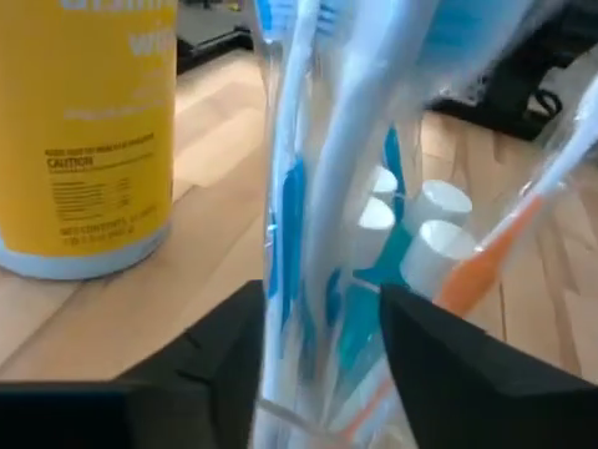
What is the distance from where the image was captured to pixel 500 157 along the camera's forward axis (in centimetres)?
45.8

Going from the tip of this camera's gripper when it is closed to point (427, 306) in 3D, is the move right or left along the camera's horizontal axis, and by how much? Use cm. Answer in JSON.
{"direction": "right", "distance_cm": 2.2}

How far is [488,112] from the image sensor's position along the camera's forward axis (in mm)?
509

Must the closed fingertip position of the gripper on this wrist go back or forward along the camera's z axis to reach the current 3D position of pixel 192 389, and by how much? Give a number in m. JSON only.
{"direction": "back", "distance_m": 0.056}

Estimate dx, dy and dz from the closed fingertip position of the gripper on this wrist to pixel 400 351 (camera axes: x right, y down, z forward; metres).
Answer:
(0.016, 0.008, -0.019)

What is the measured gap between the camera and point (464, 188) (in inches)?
15.21

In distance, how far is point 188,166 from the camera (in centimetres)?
33.9

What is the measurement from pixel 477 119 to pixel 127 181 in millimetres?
463

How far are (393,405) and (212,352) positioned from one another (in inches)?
5.25

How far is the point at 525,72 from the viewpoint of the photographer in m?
0.47

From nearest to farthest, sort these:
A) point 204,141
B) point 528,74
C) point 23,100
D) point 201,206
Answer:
point 23,100, point 201,206, point 204,141, point 528,74

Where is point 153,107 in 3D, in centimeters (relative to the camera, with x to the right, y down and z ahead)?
(-6.6, -5.3, 18.1)

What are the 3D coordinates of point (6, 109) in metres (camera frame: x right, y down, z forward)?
(-0.113, -0.044, 0.151)

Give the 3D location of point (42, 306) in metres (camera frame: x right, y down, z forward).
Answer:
(-0.136, 0.043, 0.208)

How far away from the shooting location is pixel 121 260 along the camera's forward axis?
0.22m

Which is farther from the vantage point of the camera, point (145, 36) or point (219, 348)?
point (145, 36)

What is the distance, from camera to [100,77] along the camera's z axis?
6.18 inches

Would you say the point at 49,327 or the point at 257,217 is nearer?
the point at 49,327

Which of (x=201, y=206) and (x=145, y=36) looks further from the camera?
(x=201, y=206)

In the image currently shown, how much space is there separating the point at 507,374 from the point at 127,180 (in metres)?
0.18

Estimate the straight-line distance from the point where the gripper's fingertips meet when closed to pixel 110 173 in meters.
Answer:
0.13

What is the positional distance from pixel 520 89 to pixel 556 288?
282 mm

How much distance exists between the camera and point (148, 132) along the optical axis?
18.6cm

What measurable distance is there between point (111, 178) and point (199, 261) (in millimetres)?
87

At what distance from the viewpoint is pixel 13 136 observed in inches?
6.21

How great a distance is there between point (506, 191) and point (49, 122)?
0.39 m

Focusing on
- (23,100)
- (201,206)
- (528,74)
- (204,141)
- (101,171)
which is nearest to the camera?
(23,100)
